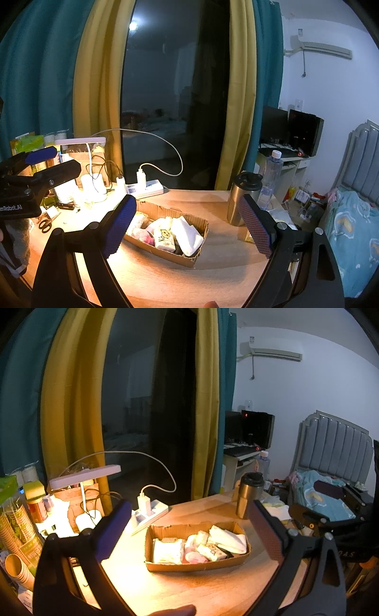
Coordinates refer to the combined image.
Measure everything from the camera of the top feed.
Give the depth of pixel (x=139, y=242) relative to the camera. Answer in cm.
28.0 centimetres

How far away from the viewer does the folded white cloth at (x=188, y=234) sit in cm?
30.1 centimetres

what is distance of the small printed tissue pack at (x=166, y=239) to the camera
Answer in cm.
30.6 centimetres

